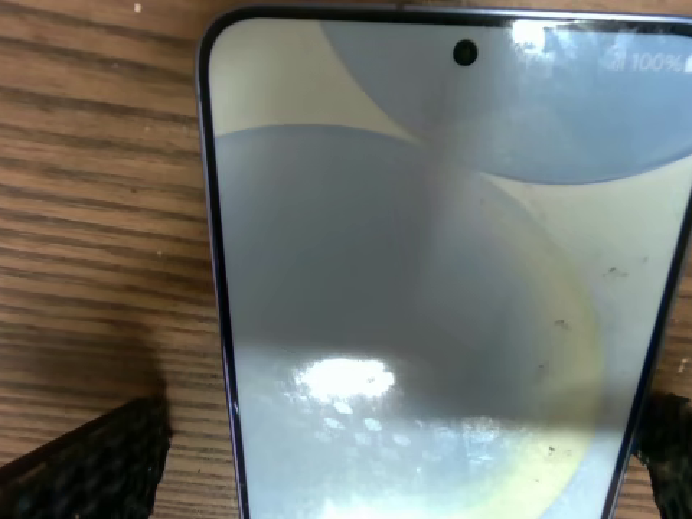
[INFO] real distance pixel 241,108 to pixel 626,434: 95 millimetres
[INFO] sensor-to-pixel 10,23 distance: 76 millimetres
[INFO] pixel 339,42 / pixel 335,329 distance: 48 millimetres
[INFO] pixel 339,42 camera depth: 69 millimetres
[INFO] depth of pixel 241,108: 74 millimetres
